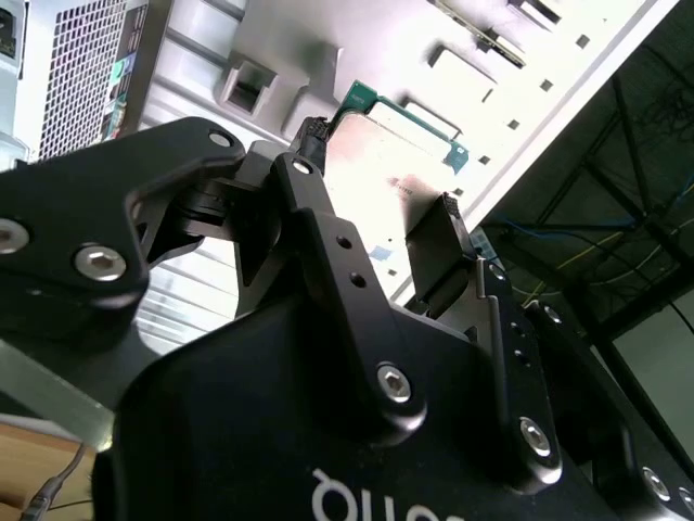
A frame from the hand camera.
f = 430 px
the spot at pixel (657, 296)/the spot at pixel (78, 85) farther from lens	The spot at pixel (657, 296)
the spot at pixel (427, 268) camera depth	15 centimeters
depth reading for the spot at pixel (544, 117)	38 centimeters
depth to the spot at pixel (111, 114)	34 centimeters
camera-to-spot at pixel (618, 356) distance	127 centimeters
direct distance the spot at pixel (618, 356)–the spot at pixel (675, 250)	39 centimeters
